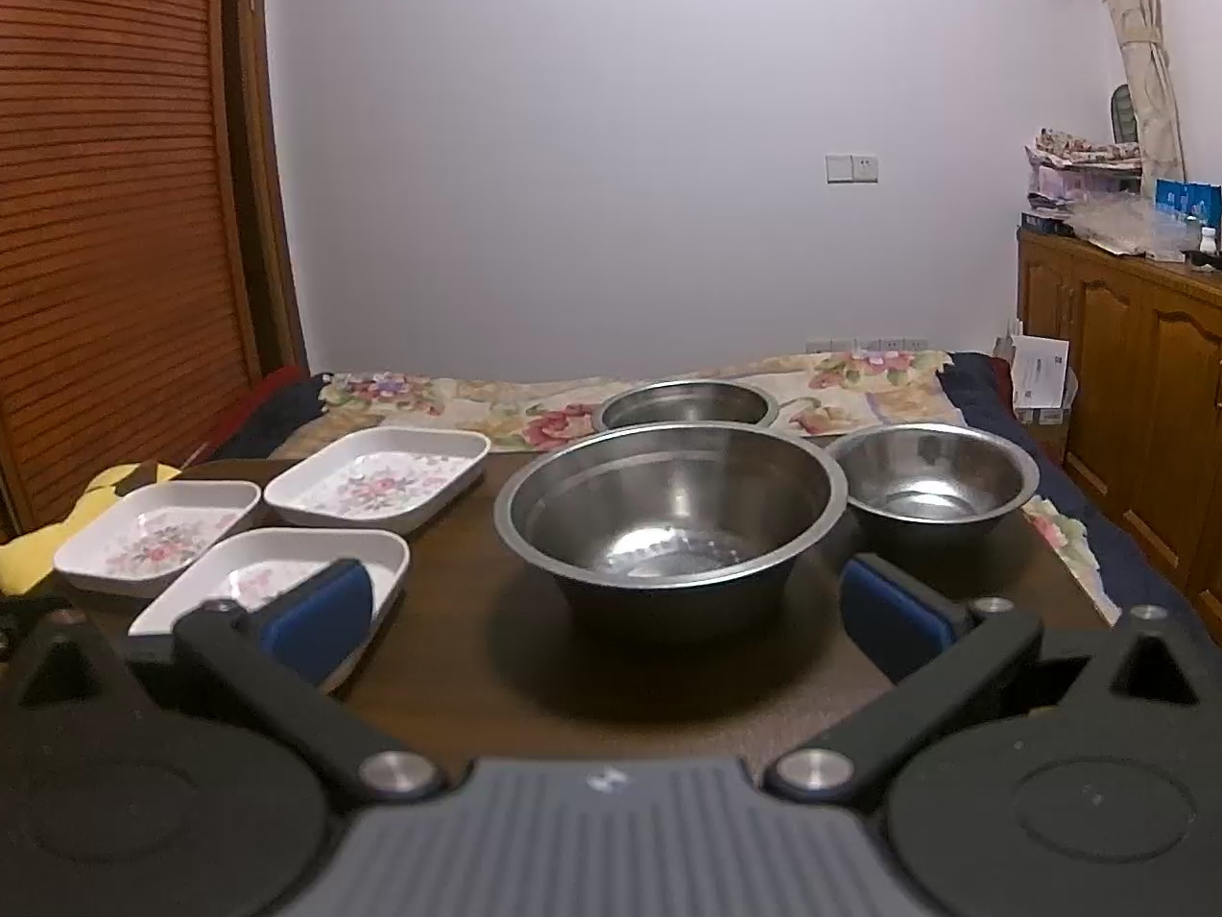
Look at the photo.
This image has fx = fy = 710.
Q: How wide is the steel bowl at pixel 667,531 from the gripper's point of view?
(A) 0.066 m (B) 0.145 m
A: (B)
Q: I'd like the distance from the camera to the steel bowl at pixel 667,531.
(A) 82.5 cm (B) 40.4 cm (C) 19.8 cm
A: (B)
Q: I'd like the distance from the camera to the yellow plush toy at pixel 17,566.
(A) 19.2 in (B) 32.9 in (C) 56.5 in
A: (A)
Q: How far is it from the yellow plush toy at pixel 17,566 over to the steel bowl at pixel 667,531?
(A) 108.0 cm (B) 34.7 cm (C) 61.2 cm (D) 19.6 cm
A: (C)
